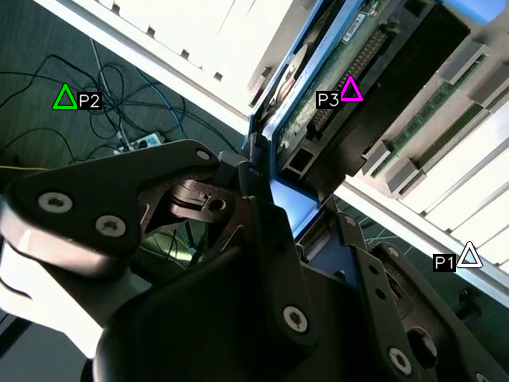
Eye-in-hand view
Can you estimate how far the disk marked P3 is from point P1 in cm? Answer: Estimated: 37.6 cm.
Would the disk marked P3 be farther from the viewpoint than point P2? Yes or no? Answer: No.
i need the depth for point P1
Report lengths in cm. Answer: Point P1 sits about 38.3 cm away.
